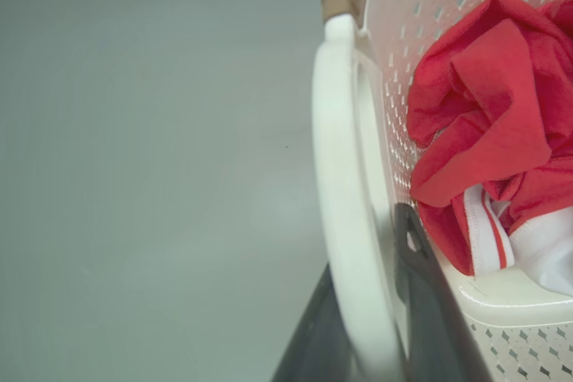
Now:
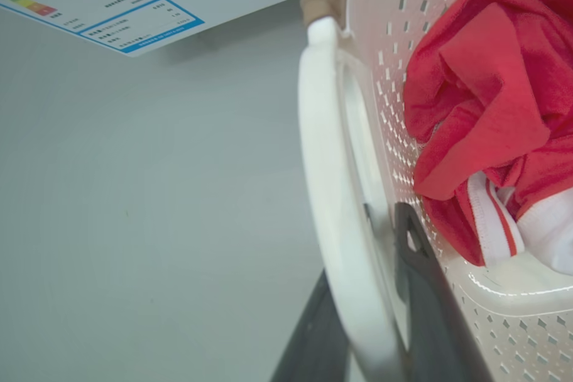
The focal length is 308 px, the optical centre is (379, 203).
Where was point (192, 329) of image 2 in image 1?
[171, 146]
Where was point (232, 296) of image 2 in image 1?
[206, 118]
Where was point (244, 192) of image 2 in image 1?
[218, 38]
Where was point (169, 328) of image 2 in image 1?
[152, 146]
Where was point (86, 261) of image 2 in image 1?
[81, 93]
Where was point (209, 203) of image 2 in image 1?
[189, 47]
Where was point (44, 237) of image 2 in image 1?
[44, 76]
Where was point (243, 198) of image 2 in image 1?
[217, 42]
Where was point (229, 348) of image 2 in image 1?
[202, 158]
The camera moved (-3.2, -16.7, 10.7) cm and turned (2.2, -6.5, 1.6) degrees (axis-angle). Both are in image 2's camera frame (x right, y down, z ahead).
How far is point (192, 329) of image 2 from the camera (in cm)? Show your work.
Same point in image 1: (171, 146)
Lens distortion: small
Without the rotation = (171, 146) rotated by (-2.2, 6.5, -1.6) degrees = (218, 166)
Parallax in y = 166 - 329 = -163 px
Pixels from centre = 166 - 203 = -37 px
Depth = (focal length · move down - pixels from centre · move ahead) / parallax = (308 · (-16.7) - (-37) · 10.7) / (-163) = (-5143.6 - (-395.9)) / (-163) = -4747.7 / (-163) = 29.1 cm
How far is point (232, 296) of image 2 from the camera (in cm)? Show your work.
Same point in image 1: (206, 118)
Lens distortion: small
Without the rotation = (206, 118) rotated by (-2.2, 6.5, -1.6) degrees = (249, 139)
Parallax in y = 139 - 296 = -157 px
Pixels from centre = 139 - 203 = -64 px
Depth = (focal length · move down - pixels from centre · move ahead) / parallax = (308 · (-16.7) - (-64) · 10.7) / (-157) = (-5143.6 - (-684.8)) / (-157) = -4458.8 / (-157) = 28.4 cm
